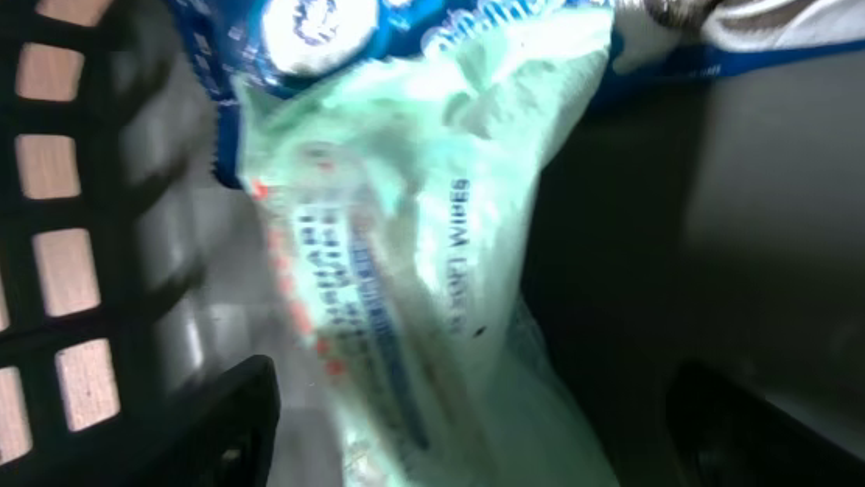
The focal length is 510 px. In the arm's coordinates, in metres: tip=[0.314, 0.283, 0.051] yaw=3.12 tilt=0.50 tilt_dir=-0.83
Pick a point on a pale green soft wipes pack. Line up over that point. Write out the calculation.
Pale green soft wipes pack: pixel (392, 161)
Where the gripper would land: (465, 386)
Offset right in the image ≈ -0.010 m
Offset up in the image ≈ 0.043 m
Image right, in the arm's axes = (cos(yaw), sin(yaw)) = (cos(3.12), sin(3.12)) = (-1.000, 0.022)
Image up, in the arm's axes = (-sin(yaw), cos(yaw)) = (-0.022, -1.000)
Move = offset right · image right + offset up · image up = -0.010 · (-1.000, 0.022) + 0.043 · (-0.022, -1.000) = (0.009, -0.043) m
New position = tip + move = (0.314, 0.283) + (0.009, -0.043) = (0.323, 0.240) m
Length of the move = √(0.009² + (-0.043)²) = 0.044 m
Lined up to begin with (within 0.02 m)? 0.044 ≥ 0.02, so no
